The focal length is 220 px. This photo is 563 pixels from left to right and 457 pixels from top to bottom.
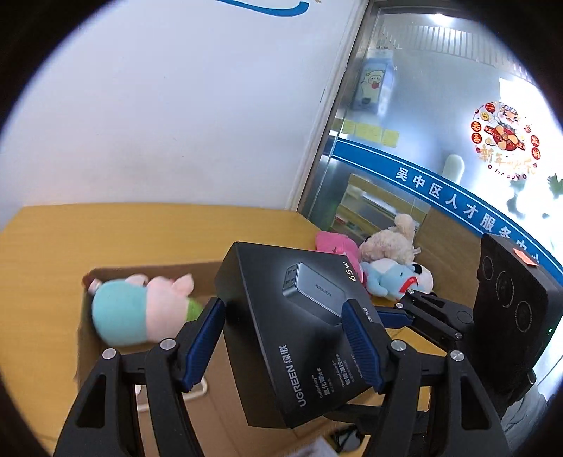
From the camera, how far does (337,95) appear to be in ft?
2.828

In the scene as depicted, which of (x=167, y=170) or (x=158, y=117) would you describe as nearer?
(x=158, y=117)

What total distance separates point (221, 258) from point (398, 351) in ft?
1.773

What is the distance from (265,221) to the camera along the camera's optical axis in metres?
0.884

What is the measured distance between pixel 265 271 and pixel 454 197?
2.521 feet

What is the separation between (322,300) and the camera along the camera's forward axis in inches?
4.34

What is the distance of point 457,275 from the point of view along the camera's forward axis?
0.566 meters

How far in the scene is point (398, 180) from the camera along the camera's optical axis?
0.740 meters

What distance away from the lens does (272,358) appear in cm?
8.4

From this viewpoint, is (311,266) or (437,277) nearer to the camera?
(311,266)

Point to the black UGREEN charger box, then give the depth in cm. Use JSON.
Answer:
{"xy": [299, 316], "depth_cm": 10.4}

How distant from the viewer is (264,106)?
749mm

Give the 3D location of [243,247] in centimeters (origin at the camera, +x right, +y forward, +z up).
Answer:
(-2.0, 11.2, -0.3)

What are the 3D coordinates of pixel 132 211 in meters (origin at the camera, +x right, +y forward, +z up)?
(-0.527, 0.619, 0.110)

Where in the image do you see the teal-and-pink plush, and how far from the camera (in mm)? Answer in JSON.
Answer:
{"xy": [141, 309], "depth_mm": 242}

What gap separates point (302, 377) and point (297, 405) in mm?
14

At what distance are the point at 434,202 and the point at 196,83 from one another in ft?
3.108

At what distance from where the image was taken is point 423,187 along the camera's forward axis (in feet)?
2.148

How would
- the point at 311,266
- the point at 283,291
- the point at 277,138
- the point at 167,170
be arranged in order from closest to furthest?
the point at 283,291 → the point at 311,266 → the point at 167,170 → the point at 277,138
